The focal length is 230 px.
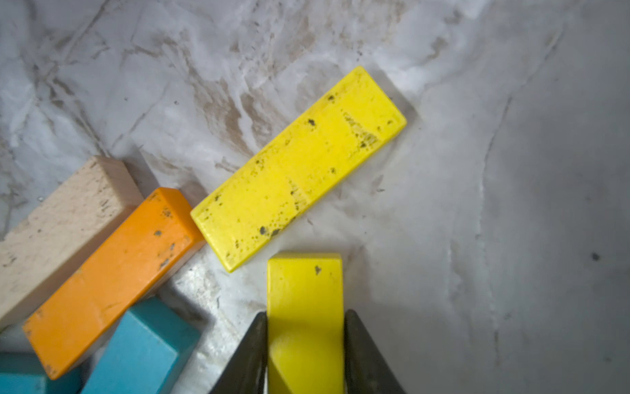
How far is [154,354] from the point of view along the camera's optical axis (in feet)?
0.293

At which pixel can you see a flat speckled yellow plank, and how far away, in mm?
(300, 169), 89 mm

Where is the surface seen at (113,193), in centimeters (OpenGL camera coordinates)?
(-8.8, 0.1, -9.6)

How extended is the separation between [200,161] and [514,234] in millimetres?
139

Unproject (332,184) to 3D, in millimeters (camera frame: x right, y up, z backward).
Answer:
(6, 5, -87)

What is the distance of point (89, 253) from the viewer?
9.9 cm

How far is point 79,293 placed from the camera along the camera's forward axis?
0.095 meters

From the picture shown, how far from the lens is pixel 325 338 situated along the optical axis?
0.272ft

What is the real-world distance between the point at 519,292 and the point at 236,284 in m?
0.116

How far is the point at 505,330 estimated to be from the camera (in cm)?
9.2

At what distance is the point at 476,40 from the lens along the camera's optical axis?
10.0cm

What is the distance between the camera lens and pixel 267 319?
87 millimetres

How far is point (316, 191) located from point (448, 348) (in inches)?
3.10

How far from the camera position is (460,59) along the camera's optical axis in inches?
3.94

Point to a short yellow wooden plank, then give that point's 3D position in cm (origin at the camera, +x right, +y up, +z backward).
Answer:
(305, 281), at (-0.4, -2.9, -8.4)

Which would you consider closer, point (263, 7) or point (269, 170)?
point (269, 170)

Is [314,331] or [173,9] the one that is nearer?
[314,331]

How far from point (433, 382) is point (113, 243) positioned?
0.467 feet

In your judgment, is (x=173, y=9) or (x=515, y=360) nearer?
(x=515, y=360)
